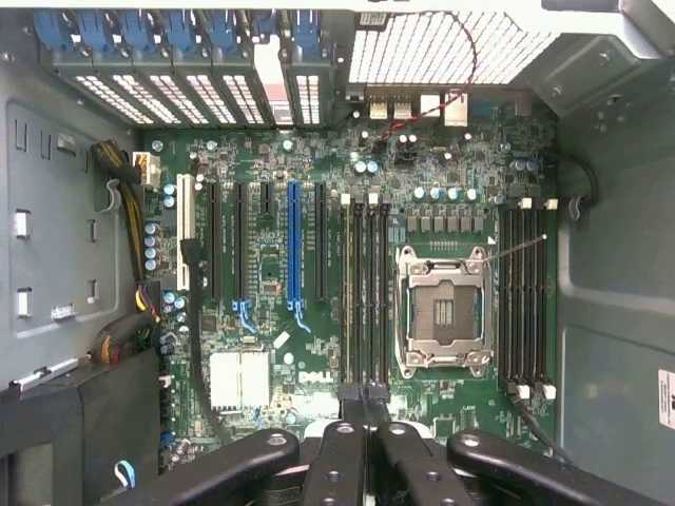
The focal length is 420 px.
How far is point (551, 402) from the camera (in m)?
0.33
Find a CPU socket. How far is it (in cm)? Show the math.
Pixel: (441, 294)
Endpoints: (442, 260), (443, 366)
Size in pixels = √((443 − 442)² + (366 − 260)²) = 106 px
Physical size ≈ 8.3 cm
Distance from the camera = focal length × physical size ÷ size in pixels = 420 × 8.3 ÷ 106 = 32.9 cm
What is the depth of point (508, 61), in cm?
25.4
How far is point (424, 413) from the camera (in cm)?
32.6
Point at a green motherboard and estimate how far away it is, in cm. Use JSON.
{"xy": [308, 218], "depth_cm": 32.2}
